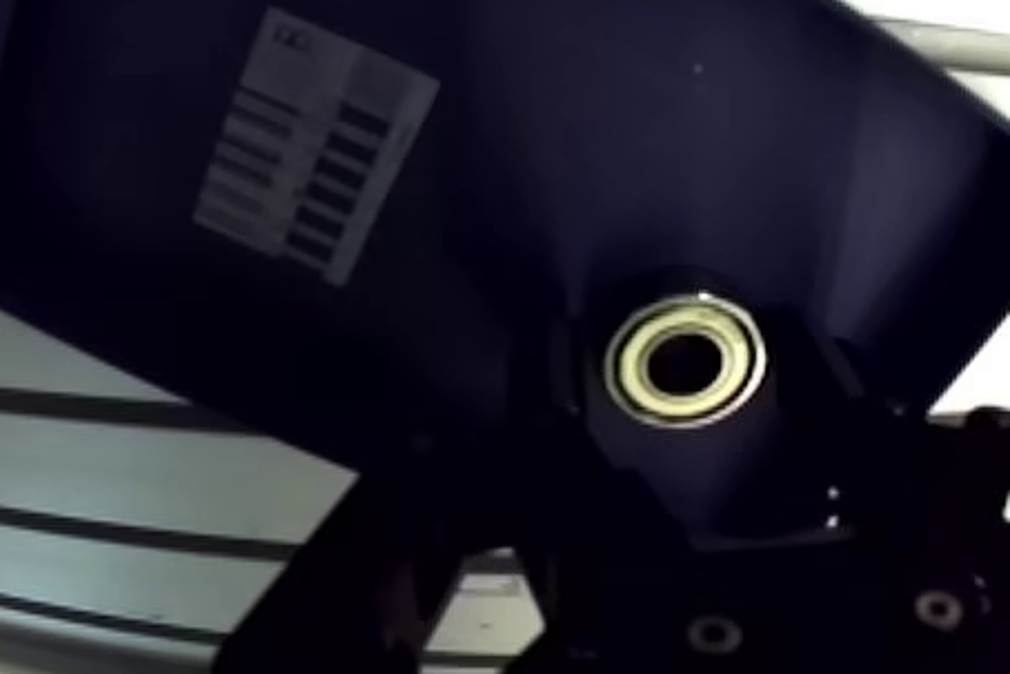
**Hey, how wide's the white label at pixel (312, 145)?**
36 mm or so.

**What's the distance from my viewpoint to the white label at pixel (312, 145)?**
162 mm, roughly.

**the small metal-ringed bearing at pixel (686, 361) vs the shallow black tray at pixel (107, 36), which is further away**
The small metal-ringed bearing.

